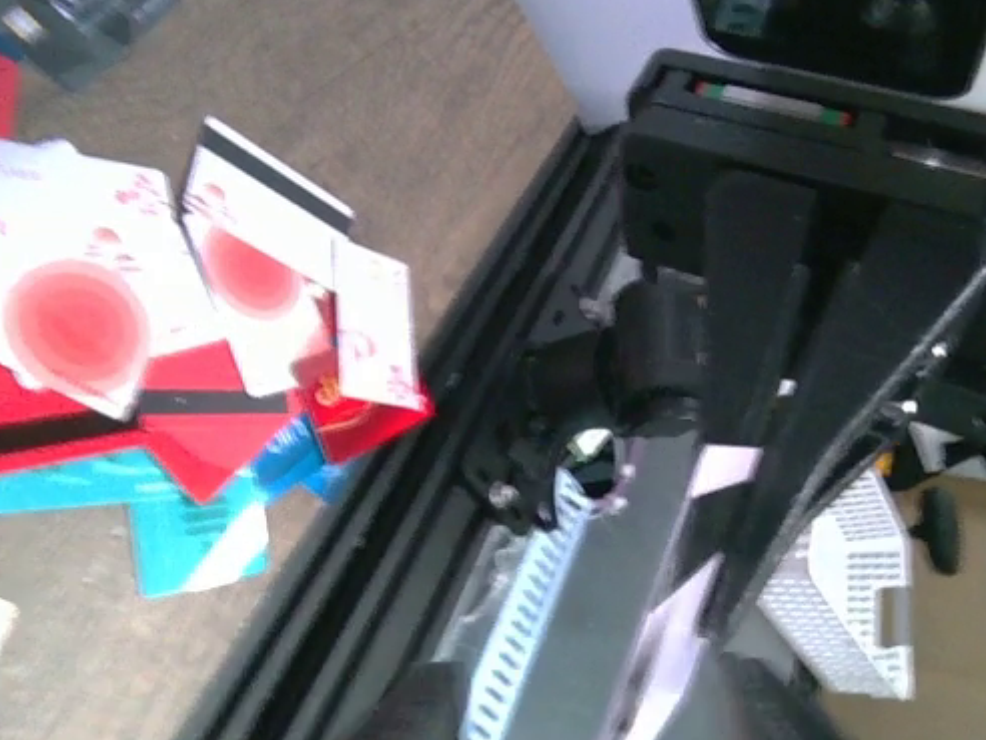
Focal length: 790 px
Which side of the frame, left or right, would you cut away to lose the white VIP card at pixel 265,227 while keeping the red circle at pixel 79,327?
right
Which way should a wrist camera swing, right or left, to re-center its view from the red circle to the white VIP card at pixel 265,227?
right
